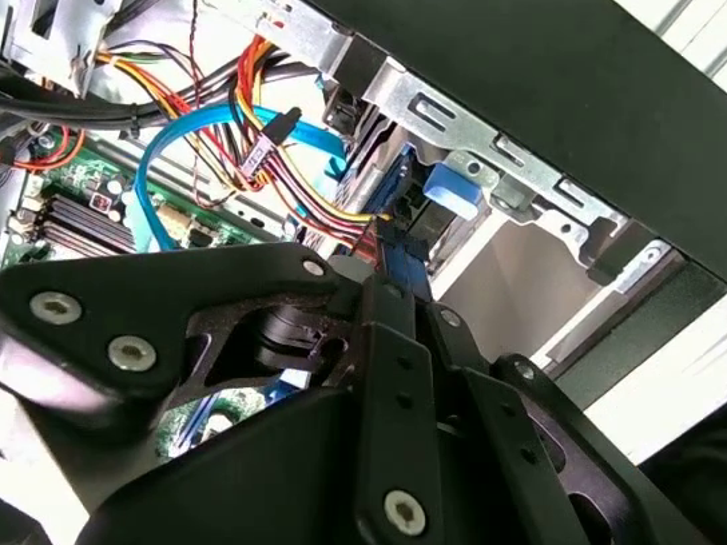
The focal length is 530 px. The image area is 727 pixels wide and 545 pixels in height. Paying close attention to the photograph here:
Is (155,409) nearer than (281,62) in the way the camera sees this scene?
Yes

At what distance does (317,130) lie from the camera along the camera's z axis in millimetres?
203

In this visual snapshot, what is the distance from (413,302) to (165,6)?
0.234 m

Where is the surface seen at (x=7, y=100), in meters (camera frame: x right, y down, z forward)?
(-0.138, -0.066, 0.203)

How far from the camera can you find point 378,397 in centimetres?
8.0

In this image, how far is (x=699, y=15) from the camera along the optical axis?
27.9 centimetres

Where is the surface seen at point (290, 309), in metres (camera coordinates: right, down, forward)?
(-0.015, 0.007, 0.106)

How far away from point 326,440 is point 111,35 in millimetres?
276

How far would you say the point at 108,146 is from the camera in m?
0.311

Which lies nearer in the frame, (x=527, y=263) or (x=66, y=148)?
(x=527, y=263)

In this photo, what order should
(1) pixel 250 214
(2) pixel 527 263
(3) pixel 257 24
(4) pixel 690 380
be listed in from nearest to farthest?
(3) pixel 257 24
(2) pixel 527 263
(1) pixel 250 214
(4) pixel 690 380

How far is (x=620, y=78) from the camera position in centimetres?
12.7

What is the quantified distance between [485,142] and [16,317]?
0.374 feet

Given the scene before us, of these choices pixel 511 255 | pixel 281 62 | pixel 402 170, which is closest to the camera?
pixel 402 170

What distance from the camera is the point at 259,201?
0.327m

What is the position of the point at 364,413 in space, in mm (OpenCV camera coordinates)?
(0, 20, 76)

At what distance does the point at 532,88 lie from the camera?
0.425 ft

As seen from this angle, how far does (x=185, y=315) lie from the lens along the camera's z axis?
0.263 ft

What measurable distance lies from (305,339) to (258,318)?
0.038ft

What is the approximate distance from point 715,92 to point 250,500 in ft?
0.454

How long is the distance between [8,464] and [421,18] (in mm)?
117

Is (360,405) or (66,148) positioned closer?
(360,405)

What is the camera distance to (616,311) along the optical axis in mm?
166
